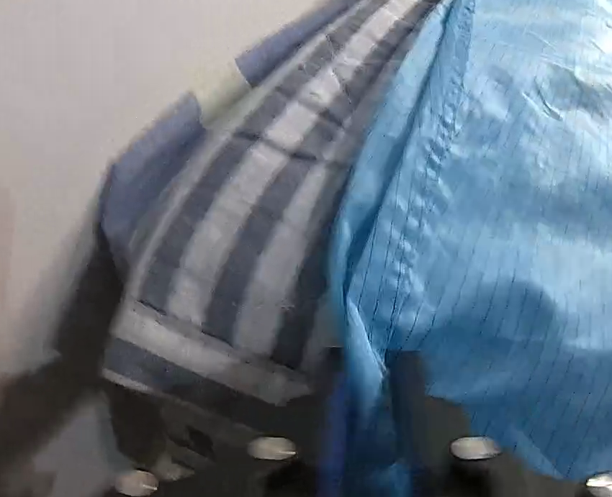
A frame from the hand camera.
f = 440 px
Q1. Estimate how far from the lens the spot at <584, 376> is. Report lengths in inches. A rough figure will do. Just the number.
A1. 5

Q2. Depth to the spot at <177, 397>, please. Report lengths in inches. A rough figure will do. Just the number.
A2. 5

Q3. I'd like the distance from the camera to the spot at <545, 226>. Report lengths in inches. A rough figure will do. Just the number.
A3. 6

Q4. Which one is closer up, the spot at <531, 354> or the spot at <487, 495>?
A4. spot at <487, 495>

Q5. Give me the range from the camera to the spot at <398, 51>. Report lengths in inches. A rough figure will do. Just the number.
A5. 8

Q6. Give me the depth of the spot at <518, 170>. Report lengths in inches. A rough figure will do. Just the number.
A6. 7

